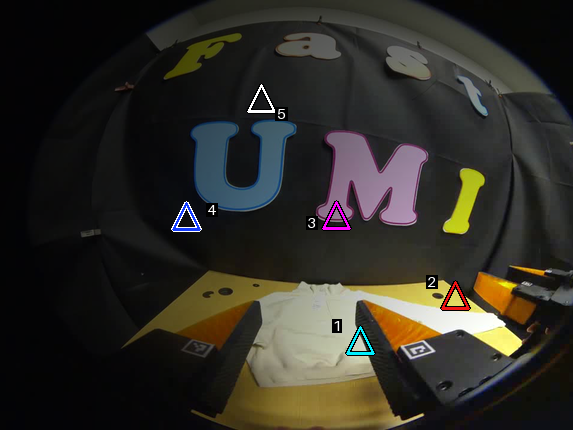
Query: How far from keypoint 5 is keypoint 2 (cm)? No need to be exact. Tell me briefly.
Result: That's roughly 111 centimeters.
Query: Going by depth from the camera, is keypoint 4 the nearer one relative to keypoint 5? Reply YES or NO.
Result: NO
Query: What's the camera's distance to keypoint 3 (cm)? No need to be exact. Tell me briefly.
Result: Somewhere near 56 centimeters.
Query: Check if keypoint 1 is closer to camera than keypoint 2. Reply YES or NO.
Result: YES
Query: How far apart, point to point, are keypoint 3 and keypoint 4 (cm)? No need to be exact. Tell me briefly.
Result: I'd say 53 centimeters.
